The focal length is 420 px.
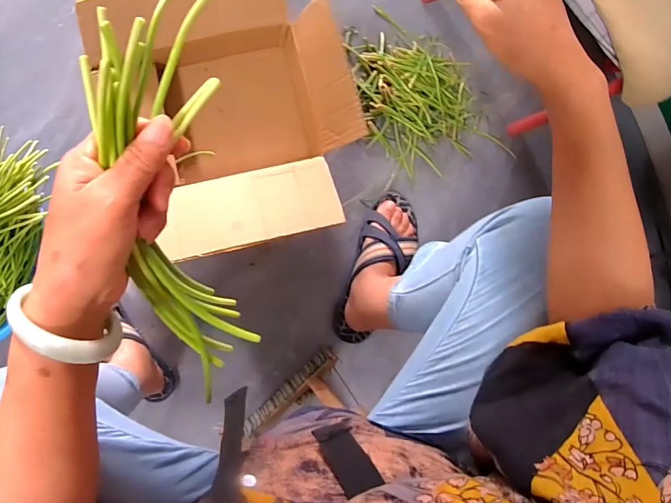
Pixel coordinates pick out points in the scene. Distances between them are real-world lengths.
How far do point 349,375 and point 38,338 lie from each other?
0.640m

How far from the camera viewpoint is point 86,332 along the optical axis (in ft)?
0.707

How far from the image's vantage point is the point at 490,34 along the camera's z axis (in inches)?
9.82

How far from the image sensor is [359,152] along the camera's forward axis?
72.9 cm

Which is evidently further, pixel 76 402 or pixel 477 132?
pixel 477 132

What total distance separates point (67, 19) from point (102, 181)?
69.1 cm

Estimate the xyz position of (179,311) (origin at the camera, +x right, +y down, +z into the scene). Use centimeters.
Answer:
(-10.9, 4.3, 28.0)

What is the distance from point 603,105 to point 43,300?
0.364 m

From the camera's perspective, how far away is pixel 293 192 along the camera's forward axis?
0.603 m

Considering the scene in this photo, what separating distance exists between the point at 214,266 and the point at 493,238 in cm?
49.6

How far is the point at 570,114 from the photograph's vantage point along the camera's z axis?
0.768ft

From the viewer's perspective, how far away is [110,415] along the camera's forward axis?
0.337 meters

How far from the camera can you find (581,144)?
0.777ft

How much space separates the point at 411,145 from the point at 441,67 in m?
0.168

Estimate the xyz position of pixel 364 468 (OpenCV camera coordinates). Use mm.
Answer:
(28, 162, 286)

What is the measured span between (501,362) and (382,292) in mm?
328

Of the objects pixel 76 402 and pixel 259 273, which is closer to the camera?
pixel 76 402

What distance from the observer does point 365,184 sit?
0.746m

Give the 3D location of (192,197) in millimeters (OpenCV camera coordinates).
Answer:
(-215, -81, 609)

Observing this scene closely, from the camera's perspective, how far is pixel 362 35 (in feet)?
2.327
